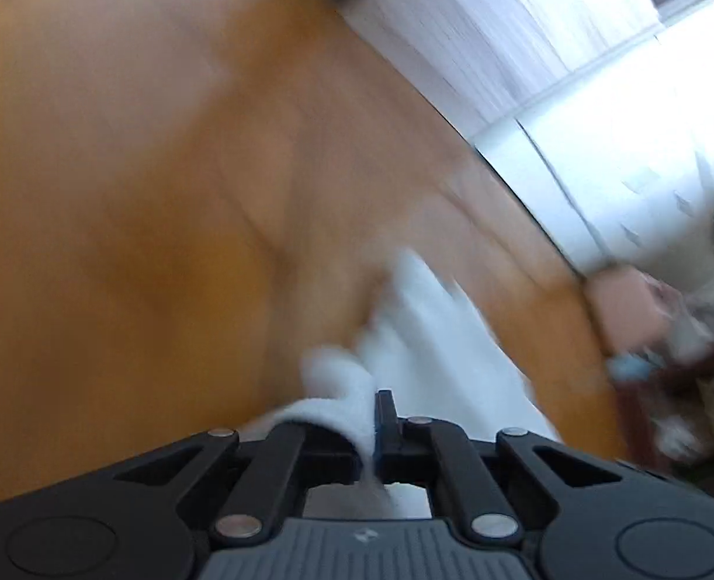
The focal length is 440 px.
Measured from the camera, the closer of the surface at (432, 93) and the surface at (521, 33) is the surface at (521, 33).
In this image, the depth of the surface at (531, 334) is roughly 65 centimetres.
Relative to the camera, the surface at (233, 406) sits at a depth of 22 centimetres.
